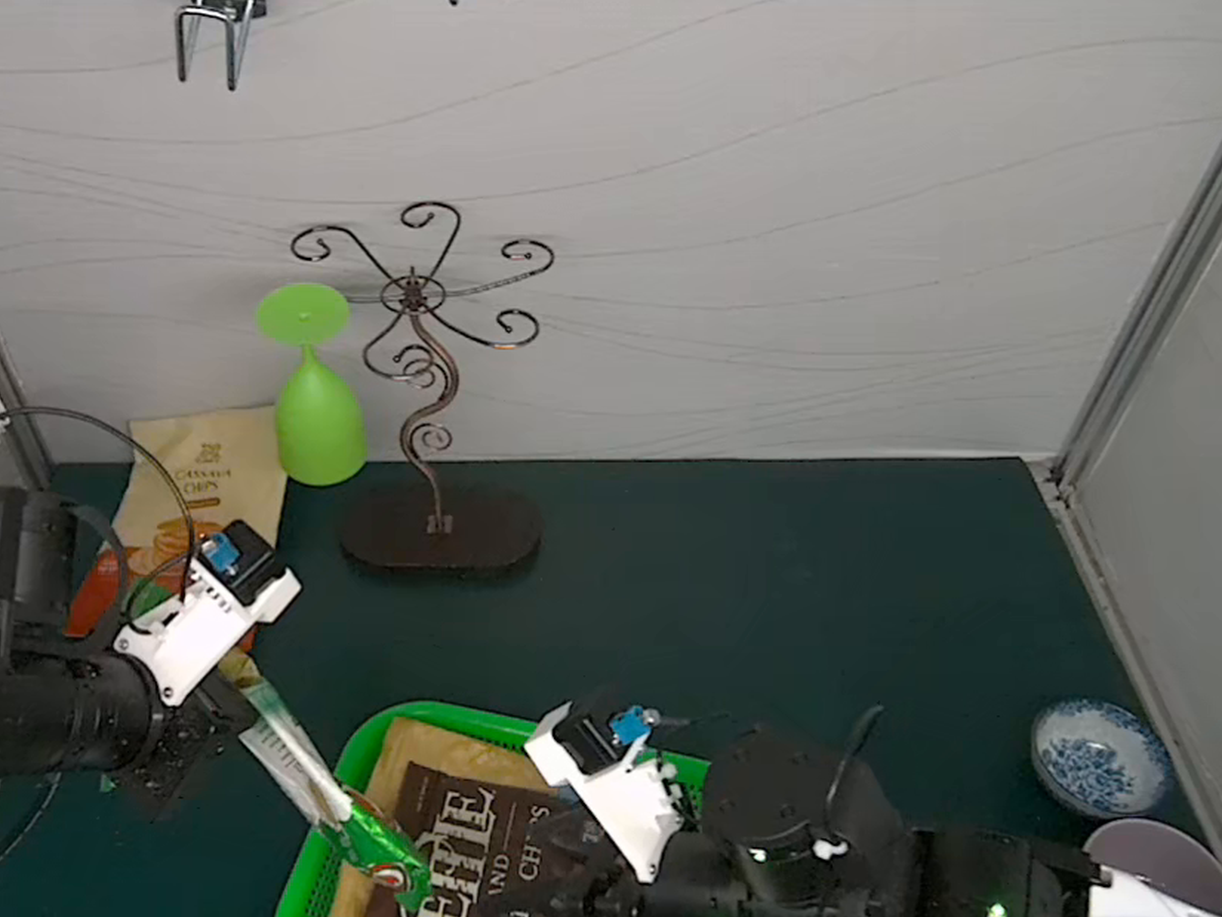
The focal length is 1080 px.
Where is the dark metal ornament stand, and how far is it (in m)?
(433, 528), 1.167 m
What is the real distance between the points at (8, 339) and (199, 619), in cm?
73.1
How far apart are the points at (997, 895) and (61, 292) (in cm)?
99.0
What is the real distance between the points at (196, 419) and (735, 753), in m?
0.884
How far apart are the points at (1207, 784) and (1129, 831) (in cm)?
22.3
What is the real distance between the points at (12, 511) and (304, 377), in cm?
50.3
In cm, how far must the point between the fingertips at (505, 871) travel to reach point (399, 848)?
6.3
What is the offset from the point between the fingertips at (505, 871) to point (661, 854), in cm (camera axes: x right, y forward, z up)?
8.0, -7.2, 2.9
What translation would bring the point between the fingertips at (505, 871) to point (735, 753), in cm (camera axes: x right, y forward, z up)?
10.6, -13.3, 9.1
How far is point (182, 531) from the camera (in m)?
1.170
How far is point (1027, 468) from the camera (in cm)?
127.5
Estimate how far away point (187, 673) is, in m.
0.544
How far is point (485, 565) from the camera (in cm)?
114.0
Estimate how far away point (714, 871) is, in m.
0.534
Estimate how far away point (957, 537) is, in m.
1.205
